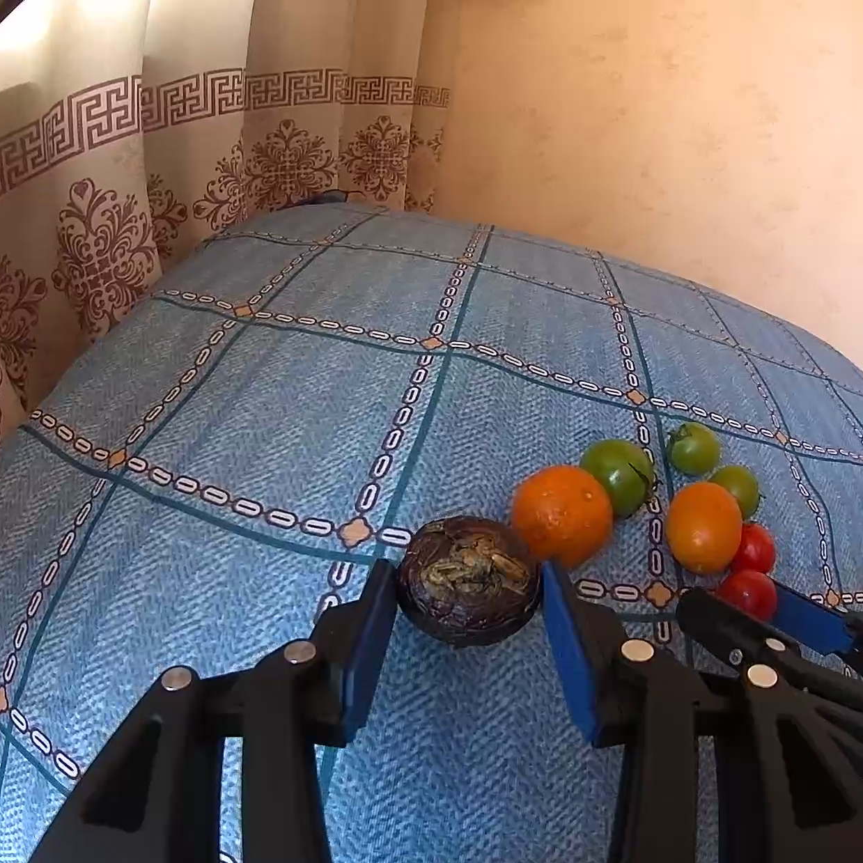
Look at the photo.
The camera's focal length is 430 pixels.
Prompt: If a box is put right beside the red tomato at pixel (745, 589) on its left-hand side in the picture, is it horizontally closer to the dark wrinkled fruit at pixel (467, 573) than the red tomato at pixel (745, 589) is?
A. yes B. no
Response: A

Prompt: Suppose the dark wrinkled fruit at pixel (467, 573) was accidentally set down in the red tomato at pixel (745, 589)'s spot. To return it, should it go right or left in this view?
A. right B. left
Response: B

